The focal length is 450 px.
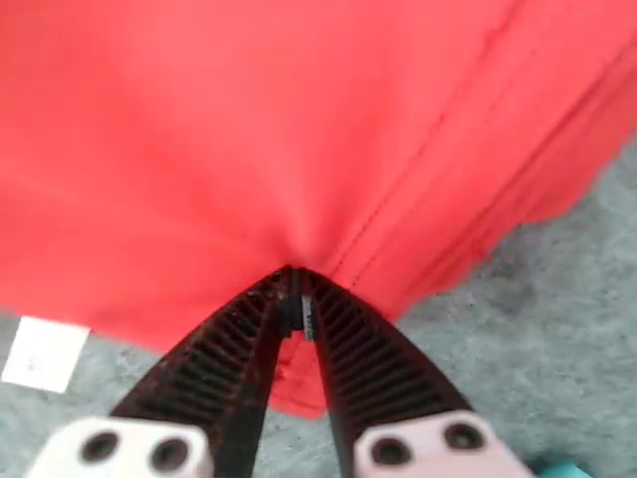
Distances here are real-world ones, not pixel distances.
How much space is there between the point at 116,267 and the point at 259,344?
60 millimetres

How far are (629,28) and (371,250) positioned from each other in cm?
7.3

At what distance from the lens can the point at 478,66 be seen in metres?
0.100

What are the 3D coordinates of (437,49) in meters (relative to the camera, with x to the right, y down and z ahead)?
(0.027, -0.040, 0.100)

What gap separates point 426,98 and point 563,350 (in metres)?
0.087

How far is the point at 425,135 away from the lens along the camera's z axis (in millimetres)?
107

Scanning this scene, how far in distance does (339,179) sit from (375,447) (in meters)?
0.064

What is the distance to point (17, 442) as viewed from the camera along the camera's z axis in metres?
0.180

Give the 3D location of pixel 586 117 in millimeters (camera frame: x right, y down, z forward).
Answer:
(60, -25, 100)

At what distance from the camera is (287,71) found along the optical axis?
0.107 metres

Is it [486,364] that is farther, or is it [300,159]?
[486,364]

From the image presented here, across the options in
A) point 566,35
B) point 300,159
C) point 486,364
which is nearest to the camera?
point 566,35

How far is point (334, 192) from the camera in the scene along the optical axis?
117mm

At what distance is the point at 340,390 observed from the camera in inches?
3.51

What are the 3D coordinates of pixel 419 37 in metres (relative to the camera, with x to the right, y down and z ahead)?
(0.023, -0.043, 0.100)

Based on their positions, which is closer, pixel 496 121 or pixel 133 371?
pixel 496 121

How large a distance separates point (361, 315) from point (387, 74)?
2.24 inches

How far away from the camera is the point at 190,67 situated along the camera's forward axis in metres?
0.109

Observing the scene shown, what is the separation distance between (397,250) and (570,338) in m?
0.061

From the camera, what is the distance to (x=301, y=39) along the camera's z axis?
0.103 metres

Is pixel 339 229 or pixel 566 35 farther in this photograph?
pixel 339 229

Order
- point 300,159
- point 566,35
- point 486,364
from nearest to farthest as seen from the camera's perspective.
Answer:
point 566,35
point 300,159
point 486,364

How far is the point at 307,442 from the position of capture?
0.538 feet
